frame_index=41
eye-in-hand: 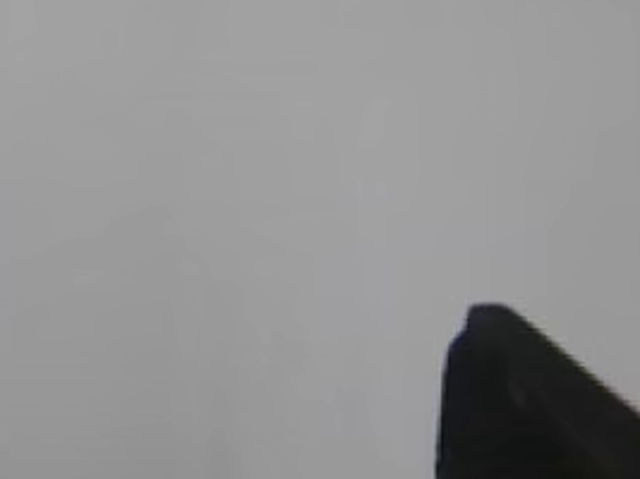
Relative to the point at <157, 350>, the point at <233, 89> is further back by 6.2 centimetres.
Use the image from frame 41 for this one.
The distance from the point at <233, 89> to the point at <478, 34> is 10.9 centimetres.
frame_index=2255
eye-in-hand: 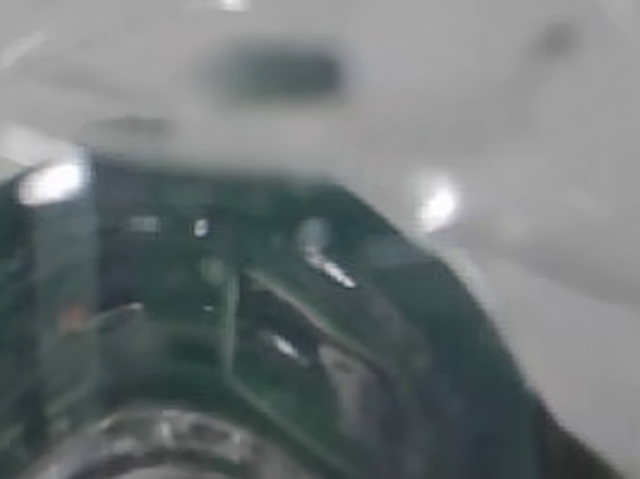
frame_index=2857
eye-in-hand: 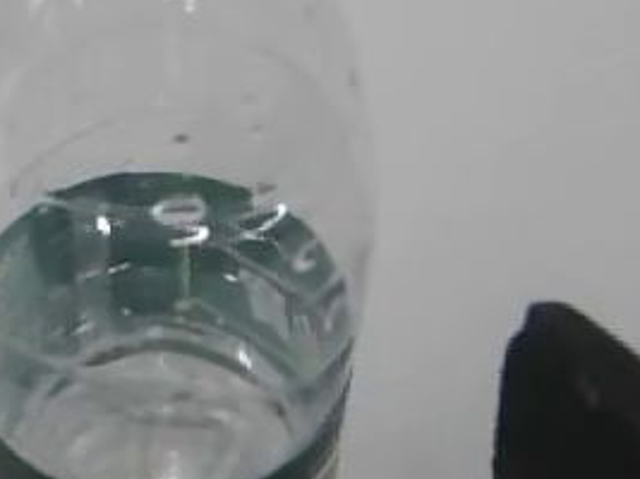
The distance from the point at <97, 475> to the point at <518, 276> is 16.9 centimetres.
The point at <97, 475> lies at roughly 14.8 centimetres from the camera.
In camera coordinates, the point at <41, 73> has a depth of 34.6 centimetres.
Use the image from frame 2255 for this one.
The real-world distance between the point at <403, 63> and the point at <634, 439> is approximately 17.4 centimetres.
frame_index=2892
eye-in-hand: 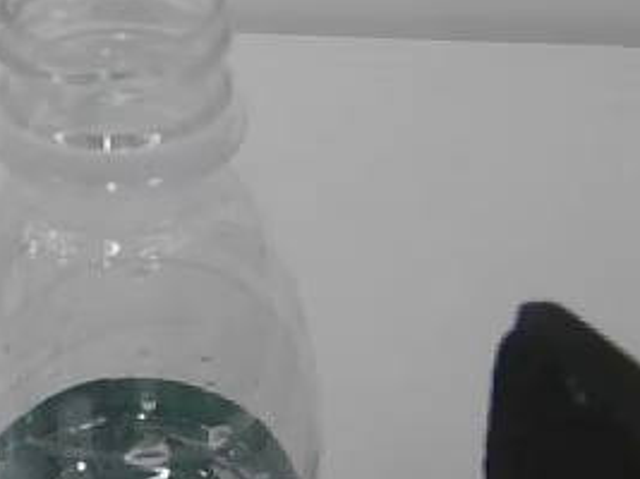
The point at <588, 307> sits 37.0 centimetres from the camera.
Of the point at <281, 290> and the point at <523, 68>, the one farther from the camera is the point at <523, 68>.
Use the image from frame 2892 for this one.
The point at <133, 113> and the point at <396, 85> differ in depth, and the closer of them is the point at <133, 113>.
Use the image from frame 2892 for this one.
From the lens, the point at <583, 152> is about 43.8 centimetres away.
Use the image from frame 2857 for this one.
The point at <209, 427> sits 14.8 centimetres from the camera.
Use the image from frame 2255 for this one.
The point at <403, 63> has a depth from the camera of 48.2 centimetres.
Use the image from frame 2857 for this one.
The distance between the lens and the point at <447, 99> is 35.0 centimetres.
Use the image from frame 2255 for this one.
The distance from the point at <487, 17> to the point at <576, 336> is 14.1 centimetres.
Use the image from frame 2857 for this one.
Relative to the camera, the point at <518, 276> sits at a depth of 29.8 centimetres.
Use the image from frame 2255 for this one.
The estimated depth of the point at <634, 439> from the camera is 50.2 centimetres.
